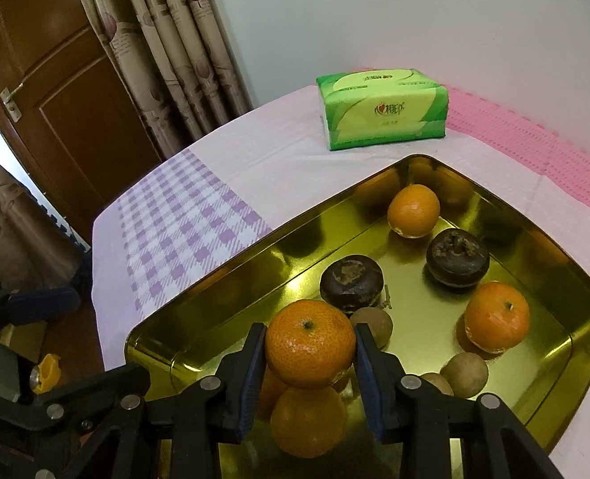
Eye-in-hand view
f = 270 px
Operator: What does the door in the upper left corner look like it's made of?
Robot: Brown wood
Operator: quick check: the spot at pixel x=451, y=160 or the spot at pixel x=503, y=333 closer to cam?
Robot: The spot at pixel x=503, y=333.
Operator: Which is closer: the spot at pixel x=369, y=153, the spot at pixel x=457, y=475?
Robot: The spot at pixel x=457, y=475.
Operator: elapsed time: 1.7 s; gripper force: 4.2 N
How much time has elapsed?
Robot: 1.7 s
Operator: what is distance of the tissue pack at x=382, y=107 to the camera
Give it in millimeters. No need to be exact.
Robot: 243 millimetres.
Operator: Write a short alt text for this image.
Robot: A black gripper holds a small orange fruit over a golden tray of round items on a cloth-covered table.
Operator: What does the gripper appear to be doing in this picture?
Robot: It is holding an orange citrus fruit above a shiny gold tray, either picking it up or putting it down.
